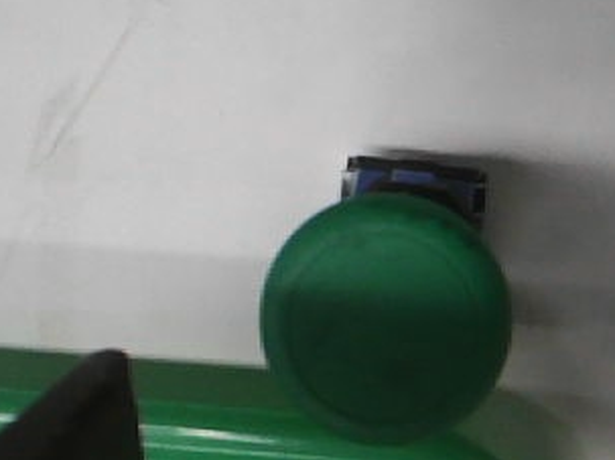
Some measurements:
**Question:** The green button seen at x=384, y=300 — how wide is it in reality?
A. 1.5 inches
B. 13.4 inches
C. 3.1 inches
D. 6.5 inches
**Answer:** A

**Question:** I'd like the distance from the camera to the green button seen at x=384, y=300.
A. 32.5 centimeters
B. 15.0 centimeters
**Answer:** B

